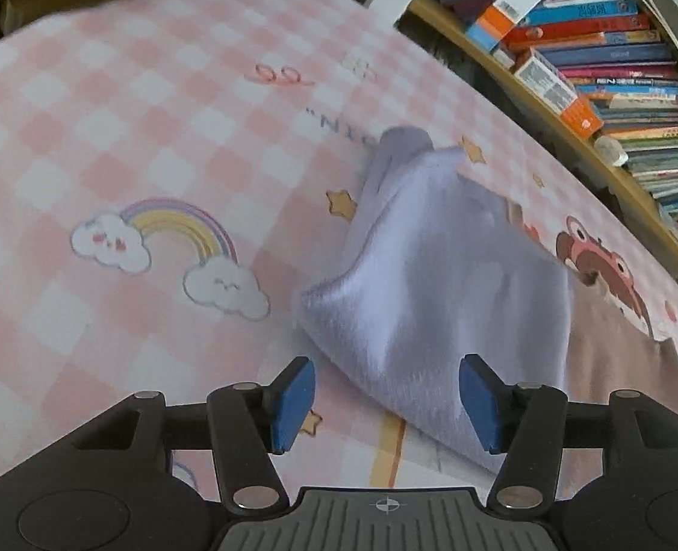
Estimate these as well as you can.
Next: the point at (44,152) or the point at (348,104), which is closer to the camera? Return JSON.

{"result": "point at (44,152)"}

Next: the point at (242,419) or the pink checked table mat near (87,130), which is closer to the camera? Return JSON.

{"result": "point at (242,419)"}

Next: the point at (491,191) or the point at (588,6), which is closer to the camera? Return JSON.

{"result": "point at (491,191)"}

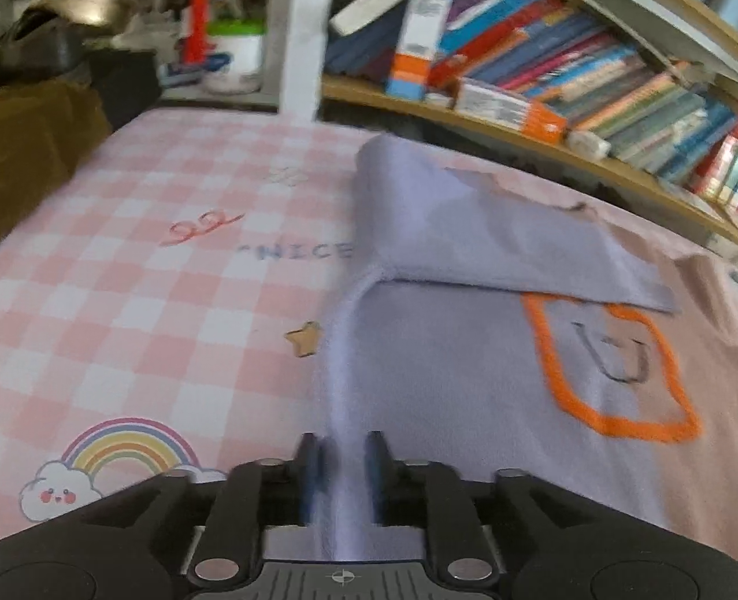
Next: the point at (82,119) or the point at (23,312), which is closer to the camera? Return JSON.

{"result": "point at (23,312)"}

Next: the point at (523,54) or the sweater near (460,380), which is closer to the camera? Return JSON.

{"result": "sweater near (460,380)"}

Next: the point at (663,250) or the point at (175,234), which is closer to the camera? Return JSON.

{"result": "point at (175,234)"}

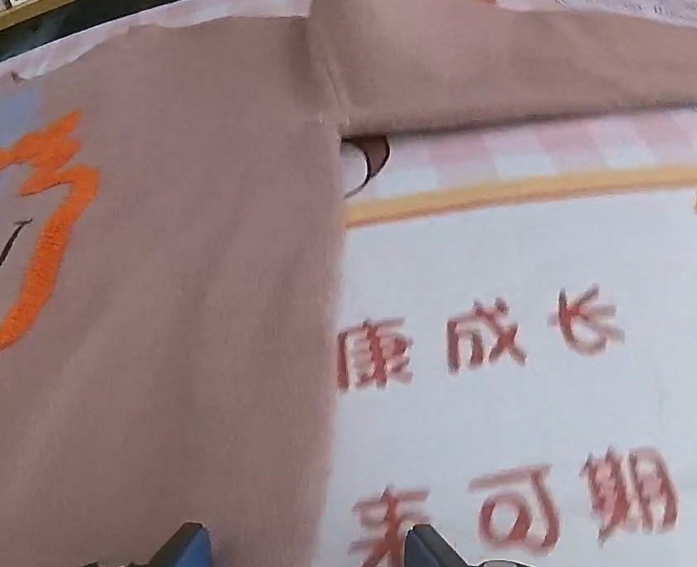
Next: the point at (155,469) or the point at (325,240), which is closer to the camera? Return JSON.

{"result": "point at (155,469)"}

Next: the point at (696,141) or the point at (568,370), which is closer to the camera? Return JSON.

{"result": "point at (568,370)"}

Next: the point at (460,356) or the point at (513,229), which is closer to the camera? Return JSON.

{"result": "point at (460,356)"}

